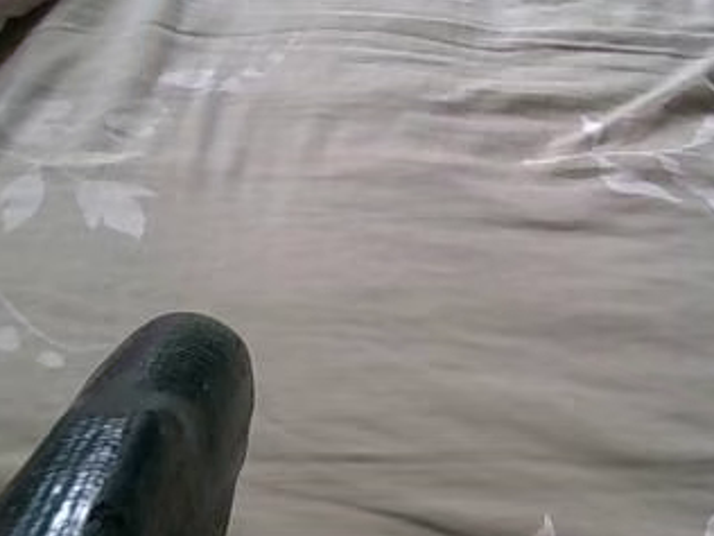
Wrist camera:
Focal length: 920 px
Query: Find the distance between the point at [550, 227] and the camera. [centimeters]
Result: 43.7 cm
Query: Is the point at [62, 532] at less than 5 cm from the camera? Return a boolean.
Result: false
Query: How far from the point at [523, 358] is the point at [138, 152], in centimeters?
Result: 21.7 cm
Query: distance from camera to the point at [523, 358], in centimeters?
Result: 38.6 cm
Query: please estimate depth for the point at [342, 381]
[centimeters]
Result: 38.0 cm
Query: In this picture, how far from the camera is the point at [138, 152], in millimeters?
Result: 467 mm
